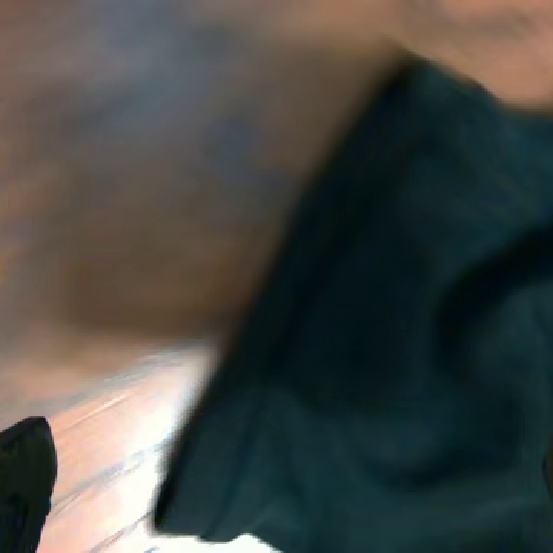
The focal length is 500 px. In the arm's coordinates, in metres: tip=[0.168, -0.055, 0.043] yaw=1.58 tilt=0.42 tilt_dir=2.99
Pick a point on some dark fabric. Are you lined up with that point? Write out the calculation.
Dark fabric: at (532, 261)
Spot straight below the gripper: (283, 386)
Gap right in the picture ≈ 0.076 m
Gap up in the picture ≈ 0.039 m
Picture right, in the arm's axes = (cos(yaw), sin(yaw)) = (cos(1.58), sin(1.58)) = (-0.009, 1.000)
Picture up, in the arm's axes = (-sin(yaw), cos(yaw)) = (-1.000, -0.009)
Move = gap right × picture right + gap up × picture up = 0.076 × (-0.009, 1.000) + 0.039 × (-1.000, -0.009) = (-0.040, 0.076) m
Goal = tip + move = (0.168, -0.055) + (-0.040, 0.076) = (0.128, 0.021) m
Length of the move = √((-0.040)² + 0.076²) = 0.086 m
Lined up (within 0.02 m)? 0.086 ≥ 0.02, so no
